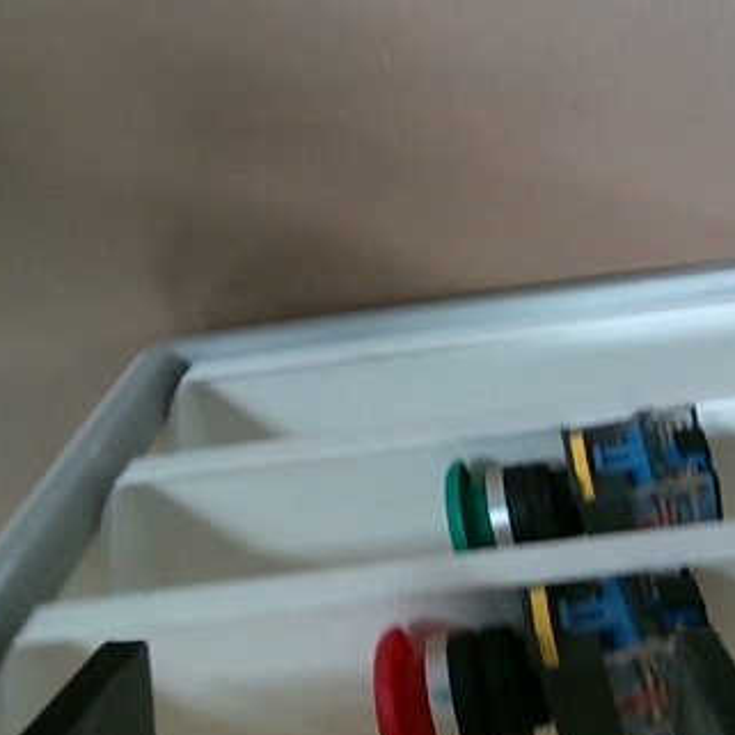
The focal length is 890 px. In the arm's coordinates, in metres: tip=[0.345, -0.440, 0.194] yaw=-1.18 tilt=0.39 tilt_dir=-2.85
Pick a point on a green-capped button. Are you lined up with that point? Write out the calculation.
Green-capped button: at (573, 491)
Spot straight below the gripper: (465, 248)
Gap right in the picture ≈ 0.034 m
Gap up in the picture ≈ -0.026 m
Picture right, in the arm's axes = (cos(yaw), sin(yaw)) = (cos(-1.18), sin(-1.18)) = (0.381, -0.925)
Picture up, in the arm's axes = (-sin(yaw), cos(yaw)) = (0.925, 0.381)
Move = gap right × picture right + gap up × picture up = 0.034 × (0.381, -0.925) + (-0.026) × (0.925, 0.381) = (-0.011, -0.041) m
Goal = tip + move = (0.345, -0.440) + (-0.011, -0.041) = (0.334, -0.481) m
Length of the move = √((-0.011)² + (-0.041)²) = 0.042 m
Lined up (within 0.02 m)? 0.042 ≥ 0.02, so no
